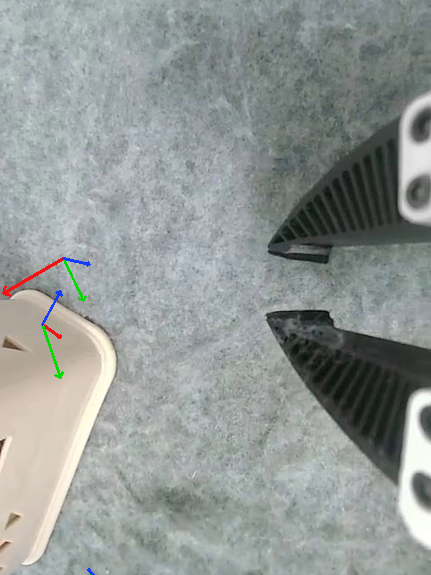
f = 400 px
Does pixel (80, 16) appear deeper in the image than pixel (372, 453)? yes
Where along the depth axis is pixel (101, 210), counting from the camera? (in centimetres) about 19.6 centimetres
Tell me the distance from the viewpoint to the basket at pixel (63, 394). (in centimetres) about 17.1 centimetres
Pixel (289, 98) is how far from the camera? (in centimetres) about 16.1 centimetres
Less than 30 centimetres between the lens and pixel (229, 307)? yes
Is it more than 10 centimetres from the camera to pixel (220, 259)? yes
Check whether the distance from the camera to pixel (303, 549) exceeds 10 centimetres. yes
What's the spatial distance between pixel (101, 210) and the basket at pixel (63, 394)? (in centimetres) about 8.5 centimetres
